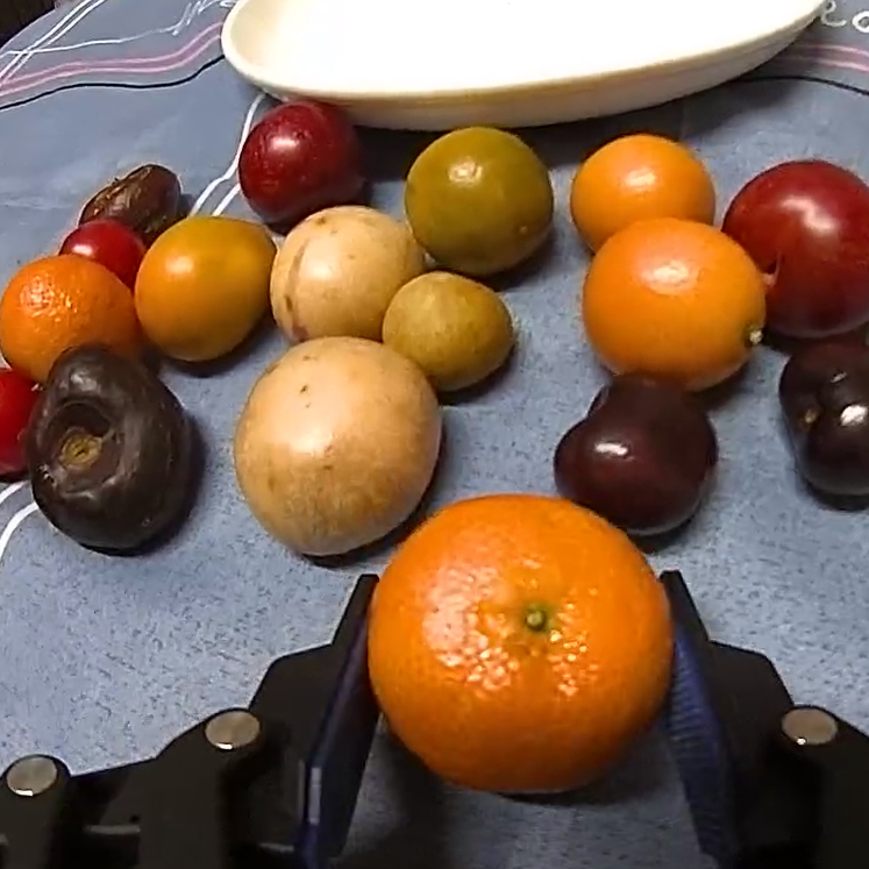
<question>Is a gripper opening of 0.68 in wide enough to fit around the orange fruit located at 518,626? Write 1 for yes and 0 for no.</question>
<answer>0</answer>
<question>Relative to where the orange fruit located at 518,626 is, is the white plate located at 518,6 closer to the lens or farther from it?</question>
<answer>farther</answer>
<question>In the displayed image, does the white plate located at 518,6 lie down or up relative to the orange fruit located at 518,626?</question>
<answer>up</answer>
